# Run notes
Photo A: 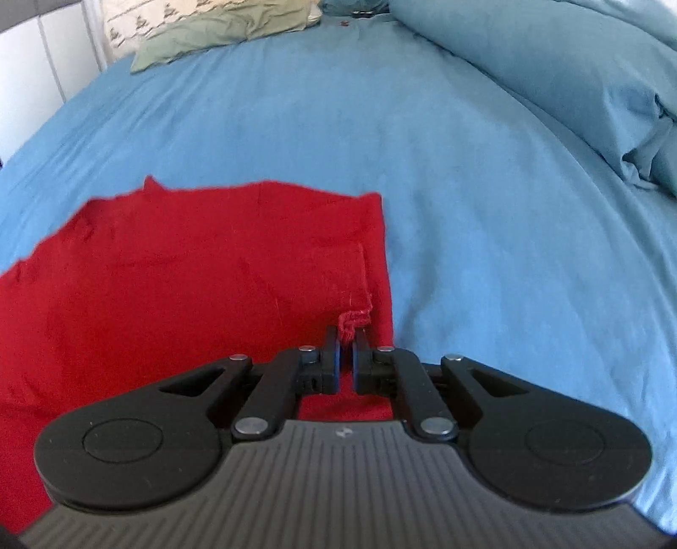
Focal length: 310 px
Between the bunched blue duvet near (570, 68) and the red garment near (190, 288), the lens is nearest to the red garment.
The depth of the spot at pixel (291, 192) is 7 inches.
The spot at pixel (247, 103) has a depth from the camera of 13 inches.
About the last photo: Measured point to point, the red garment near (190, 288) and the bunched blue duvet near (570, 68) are 17 inches apart.
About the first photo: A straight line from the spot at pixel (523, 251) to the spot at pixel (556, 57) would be 12 inches long.
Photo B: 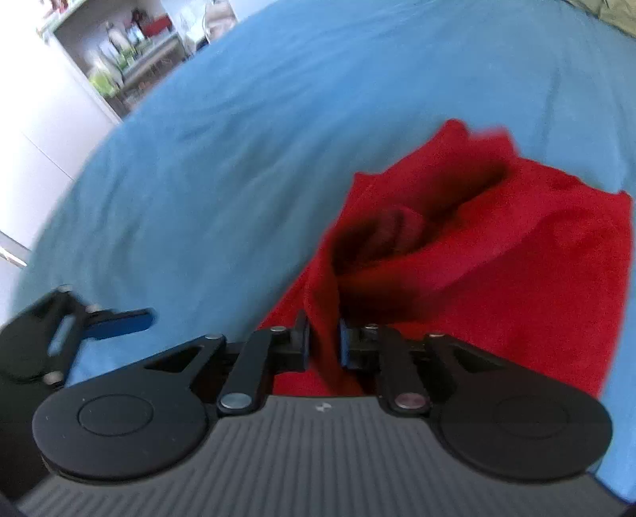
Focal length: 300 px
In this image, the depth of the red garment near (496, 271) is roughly 6 inches.
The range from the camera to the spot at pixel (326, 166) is 9 inches.
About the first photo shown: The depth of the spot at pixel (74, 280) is 7 inches.
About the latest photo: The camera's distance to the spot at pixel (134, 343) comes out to 8 inches.
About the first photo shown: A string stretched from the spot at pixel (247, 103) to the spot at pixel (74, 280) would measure 11 inches.
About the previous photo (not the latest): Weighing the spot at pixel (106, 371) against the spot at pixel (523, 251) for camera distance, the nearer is the spot at pixel (106, 371).
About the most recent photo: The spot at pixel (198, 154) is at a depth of 11 inches.
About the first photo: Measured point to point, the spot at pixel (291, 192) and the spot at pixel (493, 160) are 6 inches apart.
